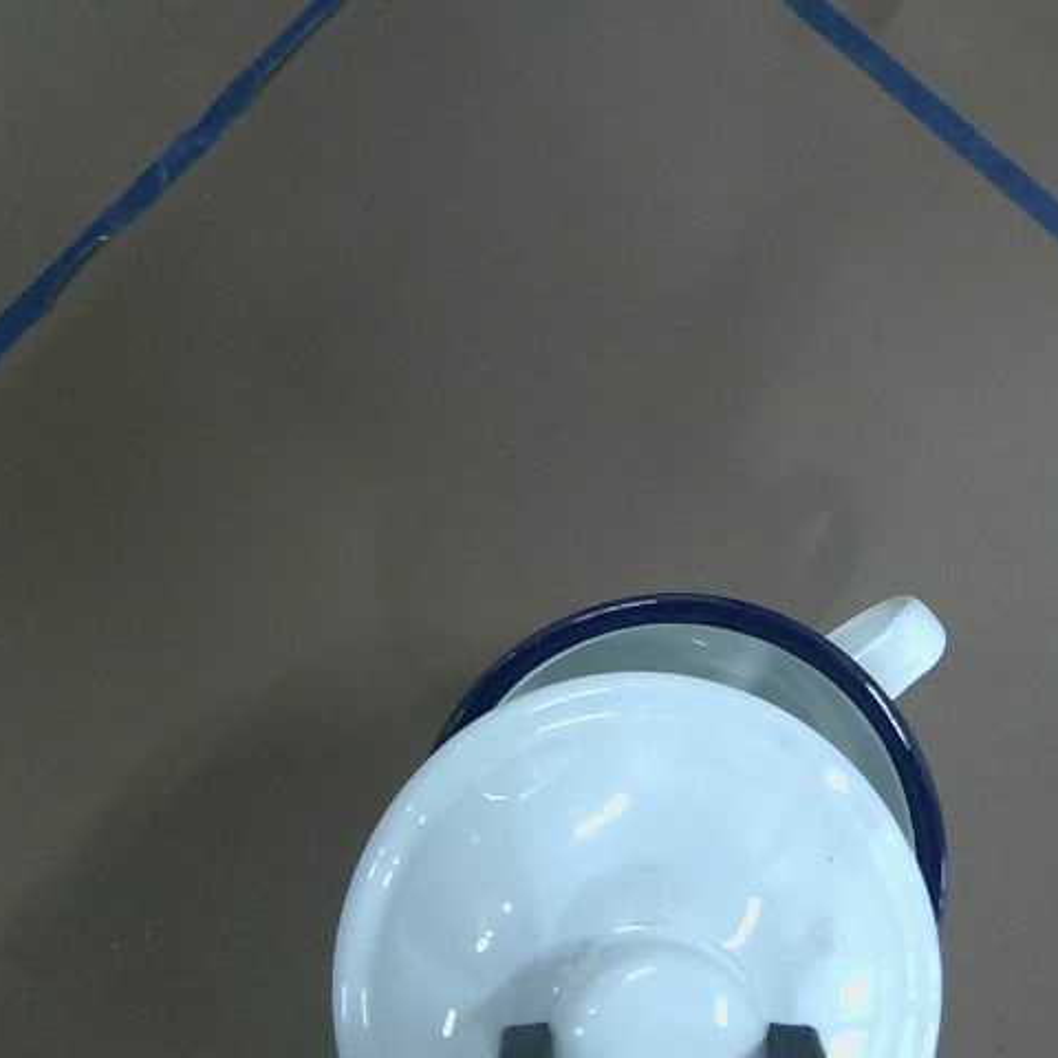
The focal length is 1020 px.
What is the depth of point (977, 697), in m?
0.306
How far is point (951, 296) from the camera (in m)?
0.317
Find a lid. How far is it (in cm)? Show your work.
Location: (638, 860)
Endpoints: (360, 866), (915, 866)
Apparent span = 915 − 360 = 555 px
Physical span ≈ 9.1 cm
Depth = focal length × physical span ÷ apparent span = 1020 × 9.1 ÷ 555 = 16.7 cm
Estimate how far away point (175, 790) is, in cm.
30.6
